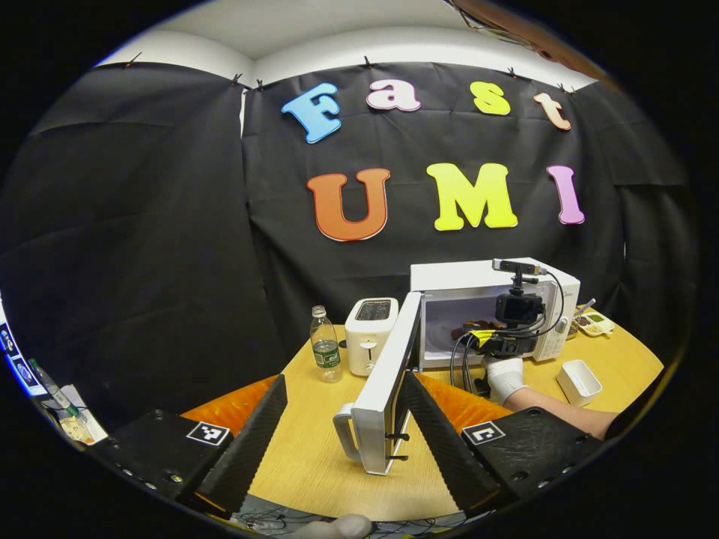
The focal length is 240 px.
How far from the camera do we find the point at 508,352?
1.009ft

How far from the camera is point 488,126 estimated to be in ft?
2.35

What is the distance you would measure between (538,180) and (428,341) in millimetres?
849

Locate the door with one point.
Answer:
[384, 388]

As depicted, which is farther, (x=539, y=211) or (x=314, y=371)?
(x=539, y=211)

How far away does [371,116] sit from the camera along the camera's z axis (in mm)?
769

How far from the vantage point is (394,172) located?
0.81m

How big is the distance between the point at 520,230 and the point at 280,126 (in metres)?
1.06

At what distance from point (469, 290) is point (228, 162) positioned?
878 millimetres

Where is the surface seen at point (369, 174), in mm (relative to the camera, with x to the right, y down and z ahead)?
(39, -393, 814)

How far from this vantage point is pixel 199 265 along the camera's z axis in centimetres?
64.2

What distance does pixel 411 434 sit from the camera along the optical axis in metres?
0.33

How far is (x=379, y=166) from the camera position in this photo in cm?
81.0

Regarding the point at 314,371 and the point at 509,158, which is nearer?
the point at 314,371

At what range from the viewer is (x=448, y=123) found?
2.431 ft

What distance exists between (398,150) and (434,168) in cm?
15.6

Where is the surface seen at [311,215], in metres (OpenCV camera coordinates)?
(-0.176, -0.227, 0.847)

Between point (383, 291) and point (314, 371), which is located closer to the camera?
point (314, 371)
